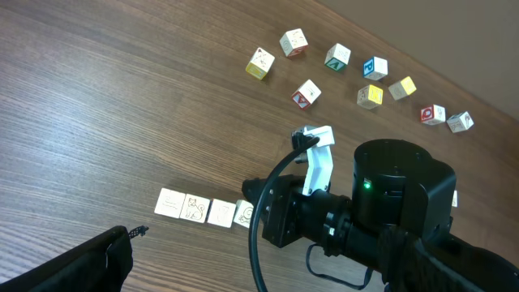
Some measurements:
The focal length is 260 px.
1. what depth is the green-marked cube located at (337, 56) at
Approx. 44.4 centimeters
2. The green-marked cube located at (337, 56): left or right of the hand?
Right
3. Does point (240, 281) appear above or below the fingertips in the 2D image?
Below
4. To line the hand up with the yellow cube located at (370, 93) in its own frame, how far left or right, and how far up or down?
Right by 18.9 centimeters and down by 4.5 centimeters
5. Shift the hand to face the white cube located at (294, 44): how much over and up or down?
Right by 5.4 centimeters and up by 3.4 centimeters
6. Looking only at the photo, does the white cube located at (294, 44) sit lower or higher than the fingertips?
Higher
